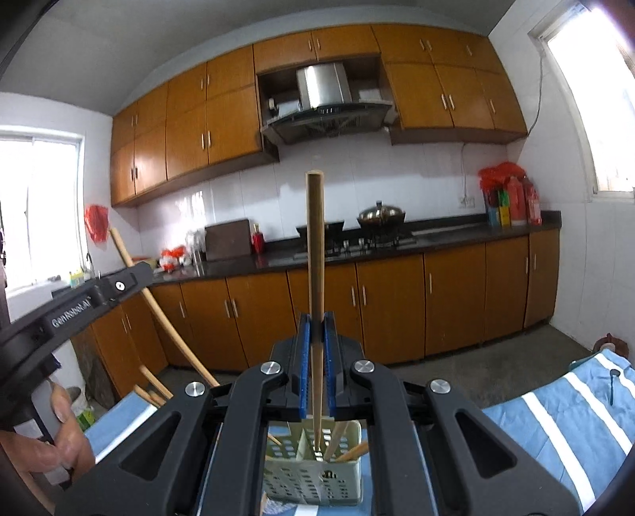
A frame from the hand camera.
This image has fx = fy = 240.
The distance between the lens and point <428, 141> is 1.6 meters.
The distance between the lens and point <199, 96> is 1.4 meters.
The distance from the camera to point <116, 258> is 1.7 meters.
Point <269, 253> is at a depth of 1.8 meters.
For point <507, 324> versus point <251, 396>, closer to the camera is point <251, 396>.
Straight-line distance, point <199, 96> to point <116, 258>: 1.6 meters.
